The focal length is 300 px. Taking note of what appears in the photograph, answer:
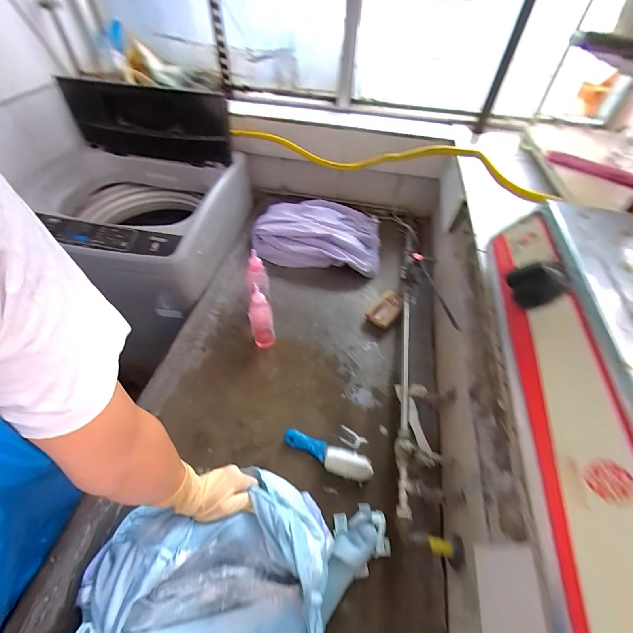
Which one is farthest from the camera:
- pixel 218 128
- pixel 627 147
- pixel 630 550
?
pixel 218 128

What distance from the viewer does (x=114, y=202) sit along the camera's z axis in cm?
99.7

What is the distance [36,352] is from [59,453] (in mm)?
111

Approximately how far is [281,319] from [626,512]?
25.21 inches

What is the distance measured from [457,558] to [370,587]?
141 mm

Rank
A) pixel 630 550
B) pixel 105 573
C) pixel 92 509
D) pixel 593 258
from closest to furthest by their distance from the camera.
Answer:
pixel 630 550 → pixel 593 258 → pixel 105 573 → pixel 92 509

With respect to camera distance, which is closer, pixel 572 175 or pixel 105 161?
pixel 572 175

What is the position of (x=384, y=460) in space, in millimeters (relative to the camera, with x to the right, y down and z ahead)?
(130, 275, 573)

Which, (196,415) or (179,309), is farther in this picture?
(179,309)

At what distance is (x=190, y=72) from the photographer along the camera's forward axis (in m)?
0.91

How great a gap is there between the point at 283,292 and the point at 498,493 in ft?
2.12

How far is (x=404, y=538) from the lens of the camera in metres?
0.44

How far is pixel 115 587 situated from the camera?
38.6cm

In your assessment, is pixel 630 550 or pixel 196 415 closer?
pixel 630 550

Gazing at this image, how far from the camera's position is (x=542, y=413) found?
27.8 centimetres

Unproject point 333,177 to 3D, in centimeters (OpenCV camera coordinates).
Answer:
(5.4, -45.2, 97.1)

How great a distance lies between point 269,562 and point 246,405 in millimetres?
270

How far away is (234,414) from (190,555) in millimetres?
235

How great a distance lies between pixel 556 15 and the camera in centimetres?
66.0

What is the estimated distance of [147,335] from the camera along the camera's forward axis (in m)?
0.85

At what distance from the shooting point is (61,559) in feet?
1.46

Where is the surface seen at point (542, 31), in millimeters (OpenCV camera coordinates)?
(524, -662, 696)

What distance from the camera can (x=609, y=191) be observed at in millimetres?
626
